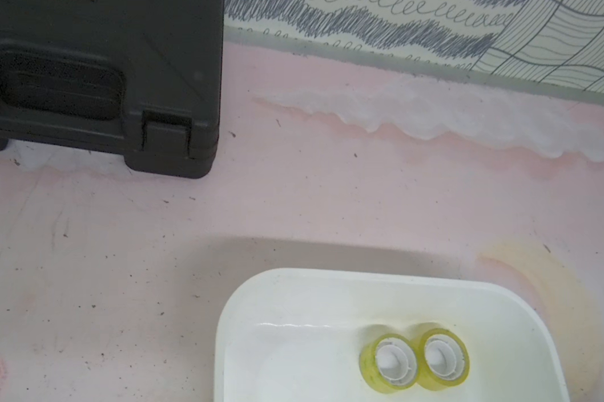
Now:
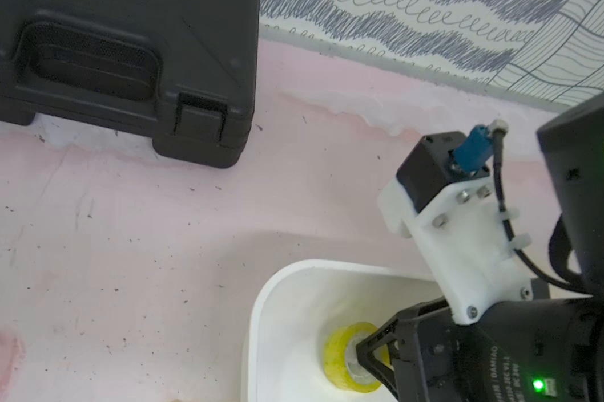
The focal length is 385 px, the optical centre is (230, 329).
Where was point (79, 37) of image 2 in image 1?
[44, 62]
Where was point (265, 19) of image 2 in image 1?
[237, 23]
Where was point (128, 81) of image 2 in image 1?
[95, 101]
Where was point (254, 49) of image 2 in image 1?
[218, 60]
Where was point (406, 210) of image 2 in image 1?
moved
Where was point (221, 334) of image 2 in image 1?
[198, 344]
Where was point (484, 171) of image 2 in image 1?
moved
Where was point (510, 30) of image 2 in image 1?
[488, 14]
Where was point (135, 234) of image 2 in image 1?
[110, 250]
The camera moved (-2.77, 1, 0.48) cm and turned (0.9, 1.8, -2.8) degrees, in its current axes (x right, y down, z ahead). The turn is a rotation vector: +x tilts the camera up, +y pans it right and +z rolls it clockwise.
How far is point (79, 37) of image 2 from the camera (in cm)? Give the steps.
Same point in image 1: (44, 62)
Lens distortion: small, but non-square pixels can throw off triangulation
Estimated depth ≈ 26.7 cm
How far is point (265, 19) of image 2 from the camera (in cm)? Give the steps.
Same point in image 1: (237, 23)
Lens distortion: small, but non-square pixels can throw off triangulation
Estimated depth ≈ 40.3 cm
